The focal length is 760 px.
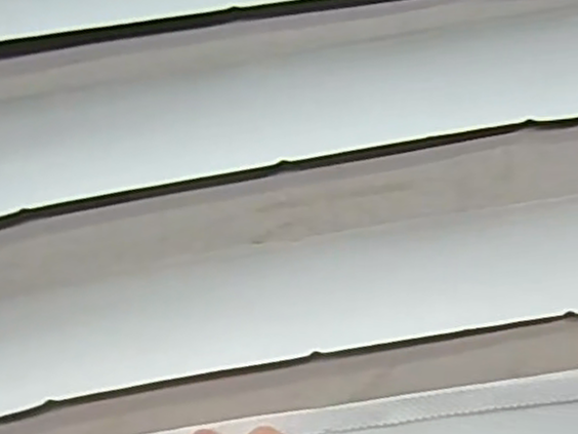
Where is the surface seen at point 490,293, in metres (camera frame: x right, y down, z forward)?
(0.059, 0.023, 0.226)

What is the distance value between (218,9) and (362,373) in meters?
0.116

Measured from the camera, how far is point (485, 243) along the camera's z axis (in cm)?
22.7

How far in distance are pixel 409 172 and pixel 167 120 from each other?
7.4 centimetres

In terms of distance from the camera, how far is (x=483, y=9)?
23.6cm

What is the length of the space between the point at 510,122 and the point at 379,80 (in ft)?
0.137

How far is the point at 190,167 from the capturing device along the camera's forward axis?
224 mm

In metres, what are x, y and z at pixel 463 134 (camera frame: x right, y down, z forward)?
(0.052, -0.025, 0.229)

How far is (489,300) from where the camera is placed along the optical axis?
226mm

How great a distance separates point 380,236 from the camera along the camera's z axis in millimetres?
228

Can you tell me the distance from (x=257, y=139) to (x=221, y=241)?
0.032 meters

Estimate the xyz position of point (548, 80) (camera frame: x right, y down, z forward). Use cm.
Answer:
(7.9, -4.1, 23.0)

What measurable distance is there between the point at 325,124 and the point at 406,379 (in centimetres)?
7.8

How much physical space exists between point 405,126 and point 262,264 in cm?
5.8

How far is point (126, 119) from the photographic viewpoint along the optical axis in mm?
224

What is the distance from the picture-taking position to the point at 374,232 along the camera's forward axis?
0.228 metres

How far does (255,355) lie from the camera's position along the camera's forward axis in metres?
0.220

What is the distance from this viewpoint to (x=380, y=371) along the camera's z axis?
0.224 m
